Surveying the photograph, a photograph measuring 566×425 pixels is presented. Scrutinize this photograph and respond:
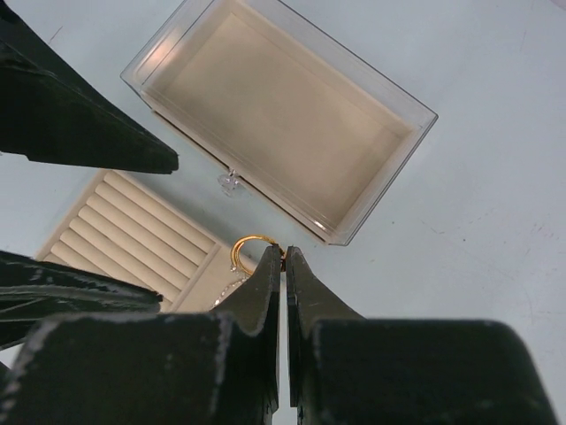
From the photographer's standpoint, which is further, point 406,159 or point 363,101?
point 363,101

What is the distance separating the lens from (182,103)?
339 mm

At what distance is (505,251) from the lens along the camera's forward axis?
0.38 meters

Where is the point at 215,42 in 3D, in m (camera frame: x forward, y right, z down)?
(0.349, -0.073, -0.175)

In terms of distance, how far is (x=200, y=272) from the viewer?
36.0 cm

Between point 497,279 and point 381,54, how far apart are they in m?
0.28

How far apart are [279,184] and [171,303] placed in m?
0.17

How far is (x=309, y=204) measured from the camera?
1.110 ft

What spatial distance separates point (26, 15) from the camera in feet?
1.30

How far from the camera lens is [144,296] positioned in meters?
0.12

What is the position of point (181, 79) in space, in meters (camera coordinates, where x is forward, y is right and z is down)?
(0.340, -0.104, -0.134)

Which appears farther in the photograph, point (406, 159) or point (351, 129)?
point (351, 129)

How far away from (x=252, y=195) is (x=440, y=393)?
357 mm

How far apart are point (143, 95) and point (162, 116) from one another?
0.125 feet

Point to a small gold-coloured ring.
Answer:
(252, 243)

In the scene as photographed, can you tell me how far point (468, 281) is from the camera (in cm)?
37.6

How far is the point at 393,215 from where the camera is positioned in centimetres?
38.2
